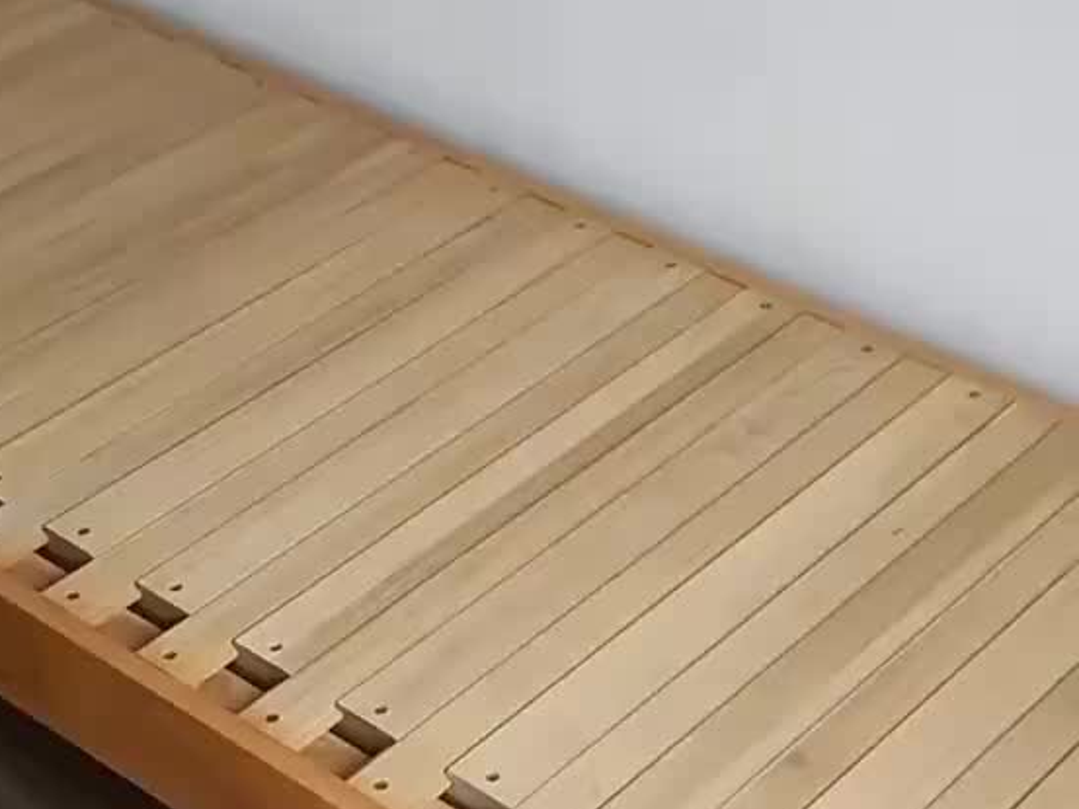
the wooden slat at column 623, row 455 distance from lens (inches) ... 125
